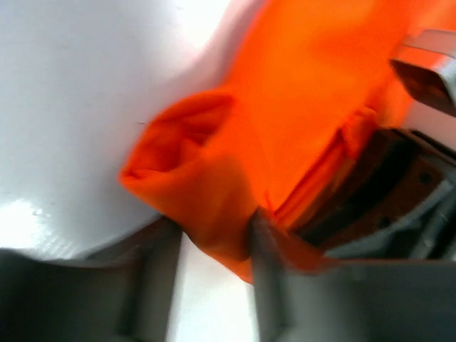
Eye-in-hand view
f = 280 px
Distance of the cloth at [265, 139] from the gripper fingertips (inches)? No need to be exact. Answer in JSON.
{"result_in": 2}
